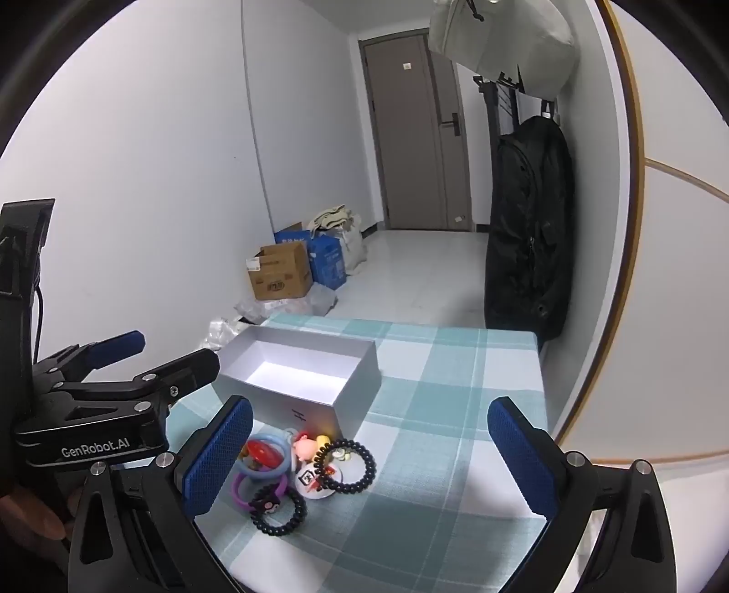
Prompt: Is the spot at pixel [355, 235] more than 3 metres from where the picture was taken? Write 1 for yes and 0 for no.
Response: 0

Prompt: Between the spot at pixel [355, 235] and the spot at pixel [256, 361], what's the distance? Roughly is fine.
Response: 1.4 metres

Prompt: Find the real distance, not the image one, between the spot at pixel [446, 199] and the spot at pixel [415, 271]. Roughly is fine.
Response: 1.1 metres

